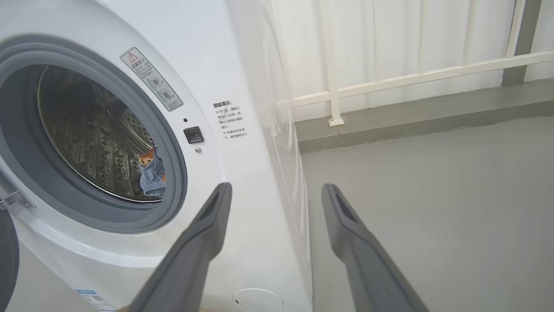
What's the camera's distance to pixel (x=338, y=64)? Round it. 95 cm
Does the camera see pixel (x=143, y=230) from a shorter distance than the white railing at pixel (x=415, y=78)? yep
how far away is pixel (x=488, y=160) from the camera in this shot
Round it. 75 cm
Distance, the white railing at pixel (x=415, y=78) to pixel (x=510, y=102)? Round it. 38 cm
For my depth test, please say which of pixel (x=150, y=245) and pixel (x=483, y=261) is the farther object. pixel (x=483, y=261)
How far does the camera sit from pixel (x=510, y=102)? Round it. 88 cm
